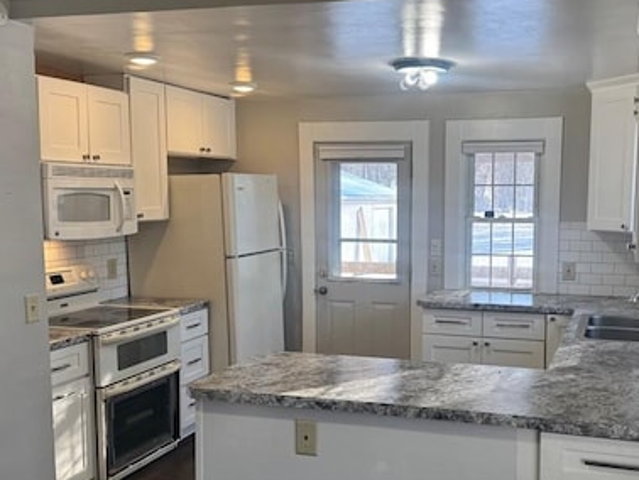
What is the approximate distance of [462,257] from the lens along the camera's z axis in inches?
191

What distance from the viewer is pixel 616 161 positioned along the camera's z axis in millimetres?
4010

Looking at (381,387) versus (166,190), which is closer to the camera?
(381,387)

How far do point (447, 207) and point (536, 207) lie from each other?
2.03 ft

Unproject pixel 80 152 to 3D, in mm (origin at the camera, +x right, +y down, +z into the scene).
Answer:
(-1244, -453, 3892)

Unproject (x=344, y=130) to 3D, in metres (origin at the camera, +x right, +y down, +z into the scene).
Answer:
(0.18, -0.78, 5.08)

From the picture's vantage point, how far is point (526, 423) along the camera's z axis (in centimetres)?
198

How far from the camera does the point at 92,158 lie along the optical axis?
3.96 meters

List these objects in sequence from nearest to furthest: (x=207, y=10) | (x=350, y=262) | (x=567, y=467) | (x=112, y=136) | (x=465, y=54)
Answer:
(x=567, y=467) → (x=207, y=10) → (x=465, y=54) → (x=112, y=136) → (x=350, y=262)

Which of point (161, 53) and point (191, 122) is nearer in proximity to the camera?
point (161, 53)

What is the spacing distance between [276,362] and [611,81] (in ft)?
8.91

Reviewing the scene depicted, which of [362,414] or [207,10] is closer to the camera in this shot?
[362,414]

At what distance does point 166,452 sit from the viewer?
4203 mm

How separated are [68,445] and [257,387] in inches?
63.5

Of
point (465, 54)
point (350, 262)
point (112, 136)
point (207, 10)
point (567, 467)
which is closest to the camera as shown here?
point (567, 467)

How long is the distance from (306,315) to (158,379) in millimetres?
1477

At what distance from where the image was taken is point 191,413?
4418 millimetres

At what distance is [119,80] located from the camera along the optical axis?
429 centimetres

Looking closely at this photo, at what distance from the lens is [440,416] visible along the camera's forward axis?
2.06 metres

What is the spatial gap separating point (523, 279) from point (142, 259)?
2.57 metres

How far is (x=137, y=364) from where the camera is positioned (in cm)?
392

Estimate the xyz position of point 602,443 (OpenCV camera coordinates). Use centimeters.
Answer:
(81, 59, 191)

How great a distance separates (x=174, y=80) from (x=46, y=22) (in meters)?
1.47
